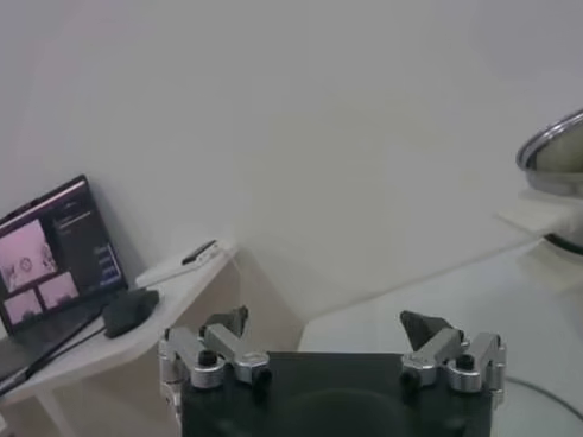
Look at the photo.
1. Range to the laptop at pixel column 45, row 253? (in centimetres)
85.4 cm.
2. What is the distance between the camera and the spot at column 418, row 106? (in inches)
25.2 in.
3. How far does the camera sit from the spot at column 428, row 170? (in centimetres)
66.4 cm.
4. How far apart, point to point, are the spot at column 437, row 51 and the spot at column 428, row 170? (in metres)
0.191 m.
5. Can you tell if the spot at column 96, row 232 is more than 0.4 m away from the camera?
Yes.
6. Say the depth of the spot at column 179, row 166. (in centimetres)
76.3 cm.
